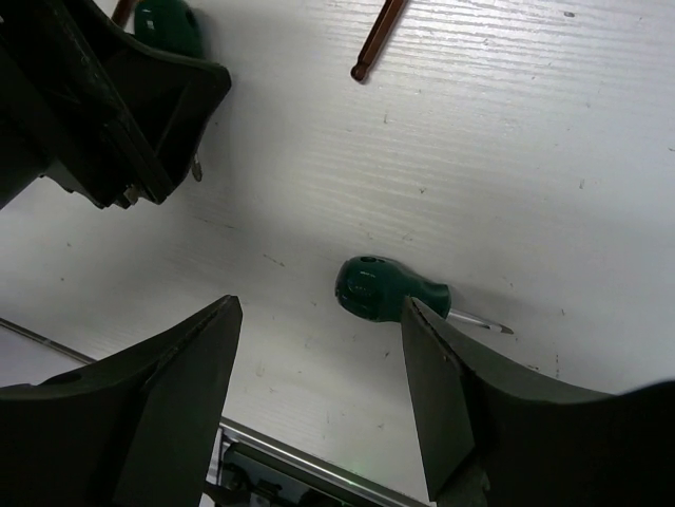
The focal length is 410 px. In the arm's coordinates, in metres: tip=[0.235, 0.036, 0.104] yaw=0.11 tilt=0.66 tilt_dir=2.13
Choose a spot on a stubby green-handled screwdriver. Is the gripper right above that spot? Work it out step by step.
Stubby green-handled screwdriver: pixel (373, 285)
Spot straight below the gripper: (381, 241)
Gap right in the picture ≈ 0.003 m
Gap up in the picture ≈ -0.017 m
Picture right, in the arm's axes = (cos(yaw), sin(yaw)) = (cos(0.11), sin(0.11)) = (0.994, 0.110)
Picture up, in the arm's axes = (-sin(yaw), cos(yaw)) = (-0.110, 0.994)
Move = gap right · picture right + gap up · picture up = 0.003 · (0.994, 0.110) + (-0.017) · (-0.110, 0.994) = (0.005, -0.017) m
New position = tip + move = (0.235, 0.036) + (0.005, -0.017) = (0.240, 0.019) m
Length of the move = √(0.005² + (-0.017)²) = 0.018 m
Lined up (within 0.02 m)? 0.018 < 0.02, so yes
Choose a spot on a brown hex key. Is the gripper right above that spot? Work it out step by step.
Brown hex key: pixel (373, 39)
Spot straight below the gripper: (381, 241)
Gap right in the picture ≈ -0.005 m
Gap up in the picture ≈ 0.102 m
Picture right, in the arm's axes = (cos(yaw), sin(yaw)) = (cos(0.11), sin(0.11)) = (0.994, 0.110)
Picture up, in the arm's axes = (-sin(yaw), cos(yaw)) = (-0.110, 0.994)
Move = gap right · picture right + gap up · picture up = -0.005 · (0.994, 0.110) + 0.102 · (-0.110, 0.994) = (-0.016, 0.101) m
New position = tip + move = (0.235, 0.036) + (-0.016, 0.101) = (0.219, 0.137) m
Length of the move = √((-0.016)² + 0.101²) = 0.102 m
Lined up (within 0.02 m)? 0.102 ≥ 0.02, so no
